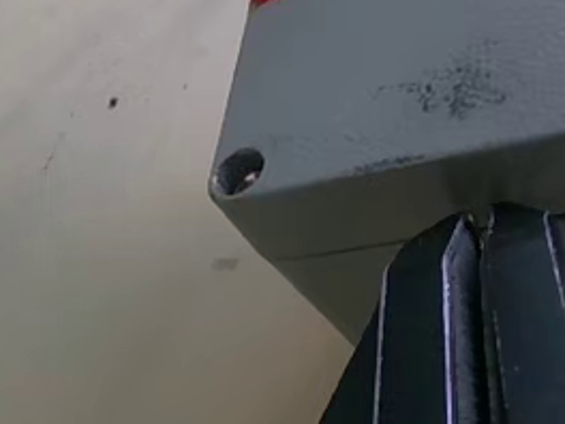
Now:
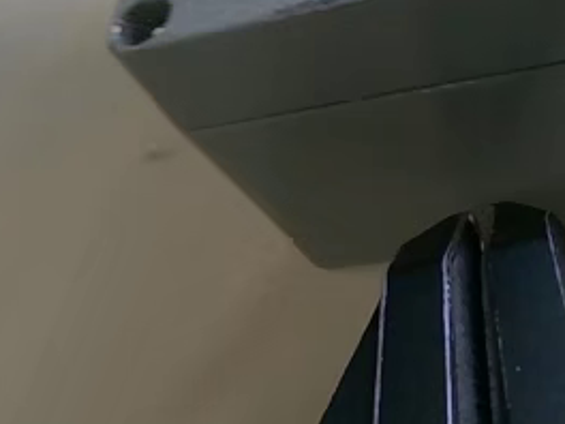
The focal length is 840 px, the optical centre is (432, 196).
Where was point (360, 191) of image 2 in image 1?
hidden
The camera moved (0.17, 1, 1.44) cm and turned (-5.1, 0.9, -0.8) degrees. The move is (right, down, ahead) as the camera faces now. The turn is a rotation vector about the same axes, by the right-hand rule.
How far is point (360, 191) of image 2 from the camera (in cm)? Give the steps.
Same point in image 1: hidden, so can't triangulate
Estimated depth ≈ 10.8 cm
